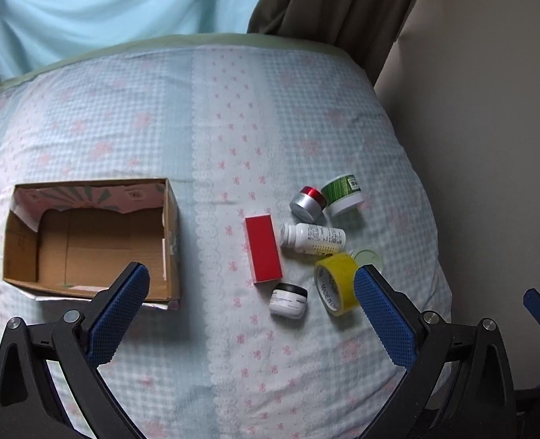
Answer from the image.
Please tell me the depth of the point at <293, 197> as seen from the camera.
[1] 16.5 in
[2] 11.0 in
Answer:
1
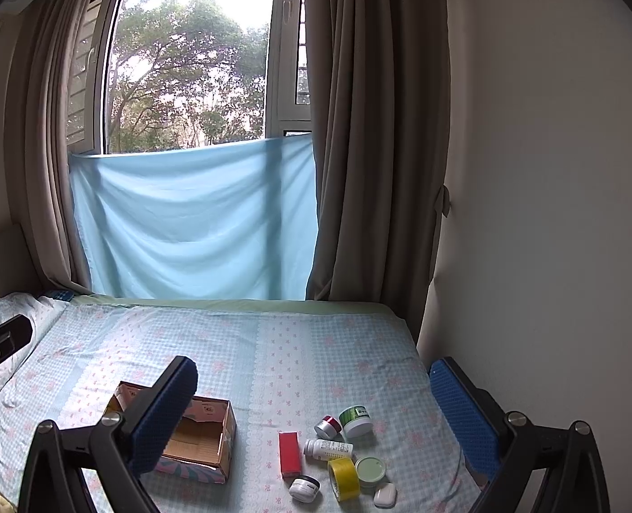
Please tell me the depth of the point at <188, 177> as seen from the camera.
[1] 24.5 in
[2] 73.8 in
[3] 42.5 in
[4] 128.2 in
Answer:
3
